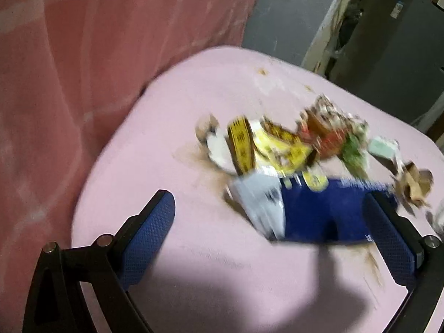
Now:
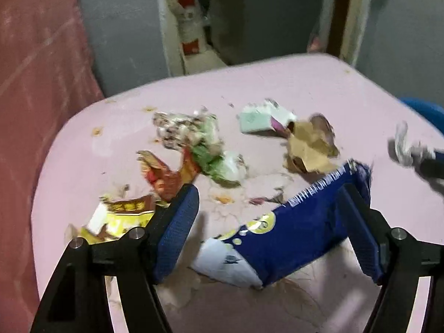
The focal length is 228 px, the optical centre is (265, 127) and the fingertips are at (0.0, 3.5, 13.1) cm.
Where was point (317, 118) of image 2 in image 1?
[425, 172]
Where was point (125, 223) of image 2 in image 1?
[272, 144]
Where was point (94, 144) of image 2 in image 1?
[257, 78]
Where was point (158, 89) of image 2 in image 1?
[316, 80]
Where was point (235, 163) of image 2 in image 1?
[370, 164]
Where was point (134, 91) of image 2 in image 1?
[297, 68]
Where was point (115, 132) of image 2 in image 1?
[279, 83]
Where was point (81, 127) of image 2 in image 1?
[242, 59]
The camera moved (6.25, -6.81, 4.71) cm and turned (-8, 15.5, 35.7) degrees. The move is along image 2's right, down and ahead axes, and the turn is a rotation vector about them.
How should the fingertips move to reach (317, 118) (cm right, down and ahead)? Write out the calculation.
Same point in image 1: (425, 172)
Lens distortion: too large to triangulate
Depth ~ 19.2 cm
Right of the camera = (x - centre x) * depth / focal length = (317 - 265) * 19.2 / 228 = 4.4 cm
Down from the camera = (y - centre y) * depth / focal length = (118 - 127) * 19.2 / 228 = -0.8 cm
Offset = (right, down, depth) - fingertips = (4.4, -0.8, 19.2) - (0.0, 3.5, 13.1) = (4.4, -4.3, 6.1) cm
If I closed now, would that point be between the fingertips? no
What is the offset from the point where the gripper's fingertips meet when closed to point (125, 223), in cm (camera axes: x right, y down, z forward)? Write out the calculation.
Same point in image 1: (272, 144)
Lens distortion: too large to triangulate
Depth ~ 12.0 cm
Right of the camera ~ -9.3 cm
Down from the camera ~ 6.4 cm
Offset = (right, down, depth) - fingertips = (-9.3, 6.4, 12.0) - (0.0, 3.5, 13.1) = (-9.3, 2.9, -1.1) cm
If I closed now, would that point be between the fingertips? no
